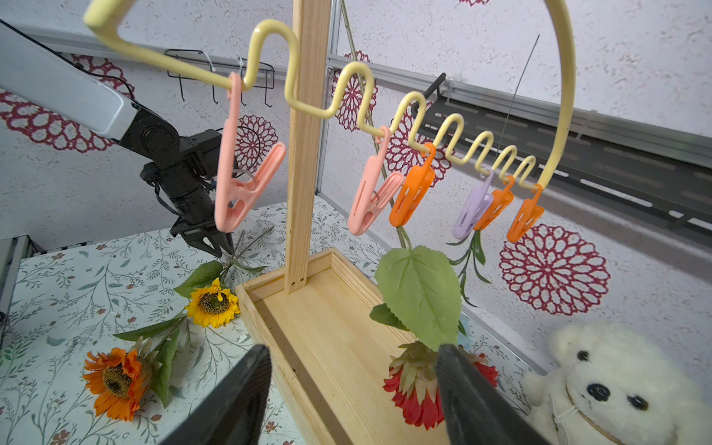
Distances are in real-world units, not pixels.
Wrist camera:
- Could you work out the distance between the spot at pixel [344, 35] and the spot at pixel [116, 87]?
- approximately 57.5 centimeters
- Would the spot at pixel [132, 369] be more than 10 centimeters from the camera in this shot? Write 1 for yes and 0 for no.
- 1
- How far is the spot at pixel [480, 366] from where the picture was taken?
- approximately 23.8 centimeters
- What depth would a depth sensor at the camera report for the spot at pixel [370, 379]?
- approximately 41.7 centimeters
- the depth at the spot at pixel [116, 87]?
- approximately 52.9 centimeters
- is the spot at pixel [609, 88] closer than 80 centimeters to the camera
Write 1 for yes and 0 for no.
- 1
